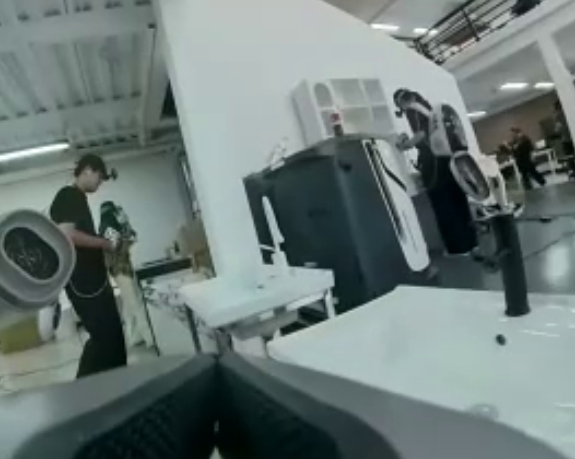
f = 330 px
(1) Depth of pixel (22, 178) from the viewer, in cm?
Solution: 368.1 centimeters.
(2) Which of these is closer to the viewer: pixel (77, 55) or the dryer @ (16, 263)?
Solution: The dryer @ (16, 263).
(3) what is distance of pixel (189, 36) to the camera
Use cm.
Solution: 174.4 centimeters.
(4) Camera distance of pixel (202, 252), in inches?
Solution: 106.7 inches.
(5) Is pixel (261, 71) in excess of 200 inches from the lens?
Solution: Nope.
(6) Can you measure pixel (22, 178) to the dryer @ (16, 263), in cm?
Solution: 500.8 centimeters.
